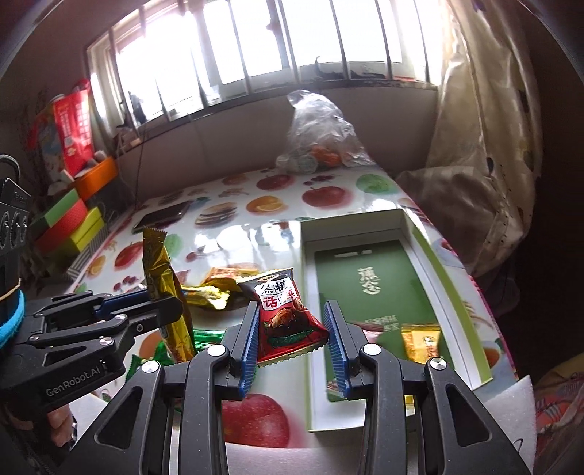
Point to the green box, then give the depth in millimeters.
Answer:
(365,277), 247 millimeters

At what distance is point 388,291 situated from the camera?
22.5 cm

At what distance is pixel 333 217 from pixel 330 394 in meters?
0.210

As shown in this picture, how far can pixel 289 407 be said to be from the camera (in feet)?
0.517

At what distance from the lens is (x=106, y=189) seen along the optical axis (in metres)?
0.557

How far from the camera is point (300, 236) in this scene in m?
0.283

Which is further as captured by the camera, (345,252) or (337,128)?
(337,128)

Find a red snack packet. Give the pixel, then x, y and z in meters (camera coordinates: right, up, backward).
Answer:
(287,318), at (-0.002, -0.034, -0.107)

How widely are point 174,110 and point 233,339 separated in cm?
74.2

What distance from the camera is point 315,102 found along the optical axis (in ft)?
1.327

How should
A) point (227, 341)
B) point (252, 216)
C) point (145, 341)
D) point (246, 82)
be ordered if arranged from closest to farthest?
point (227, 341), point (145, 341), point (252, 216), point (246, 82)

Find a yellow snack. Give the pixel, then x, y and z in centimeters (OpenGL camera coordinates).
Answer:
(423, 339), at (11.6, -8.0, -16.0)

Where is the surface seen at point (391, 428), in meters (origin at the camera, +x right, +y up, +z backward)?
(0.026, -0.047, -0.041)

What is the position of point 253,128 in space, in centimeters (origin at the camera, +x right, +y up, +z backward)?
(-10.6, 34.4, -57.0)

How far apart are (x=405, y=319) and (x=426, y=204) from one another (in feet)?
1.515

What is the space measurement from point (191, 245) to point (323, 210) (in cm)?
24.1

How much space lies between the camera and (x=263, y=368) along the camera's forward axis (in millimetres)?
190

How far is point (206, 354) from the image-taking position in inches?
2.94

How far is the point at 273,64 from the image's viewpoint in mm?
530

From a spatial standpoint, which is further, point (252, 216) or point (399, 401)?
point (252, 216)
